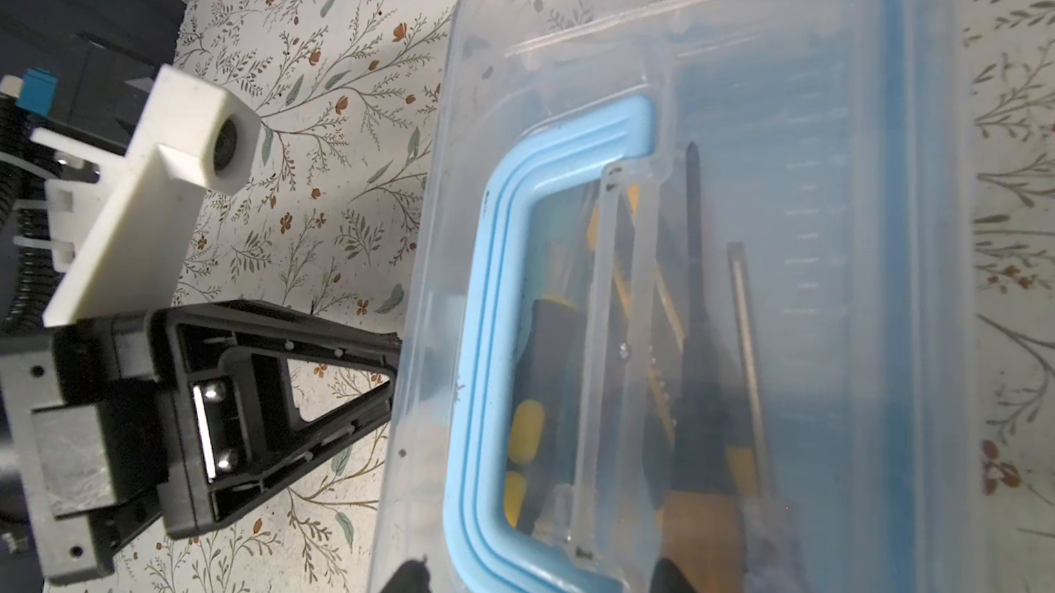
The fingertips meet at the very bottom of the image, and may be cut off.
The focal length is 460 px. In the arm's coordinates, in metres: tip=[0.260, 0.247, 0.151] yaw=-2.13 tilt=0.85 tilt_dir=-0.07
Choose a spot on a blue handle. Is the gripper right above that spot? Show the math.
Blue handle: pixel (496, 378)
Going straight down, the gripper lands at: (678, 513)
Offset right in the picture ~ -0.023 m
Offset up in the picture ~ 0.045 m
Picture right, in the arm's axes = (cos(yaw), sin(yaw)) = (cos(-2.13), sin(-2.13)) = (-0.531, -0.848)
Picture up, in the arm's axes = (-sin(yaw), cos(yaw)) = (0.848, -0.531)
Move = offset right * picture right + offset up * picture up = -0.023 * (-0.531, -0.848) + 0.045 * (0.848, -0.531) = (0.050, -0.004) m
New position = tip + move = (0.260, 0.247) + (0.050, -0.004) = (0.310, 0.243) m
Length of the move = sqrt(0.050**2 + (-0.004)**2) = 0.050 m
Lined up (within 0.02 m)? 0.050 >= 0.02, so no
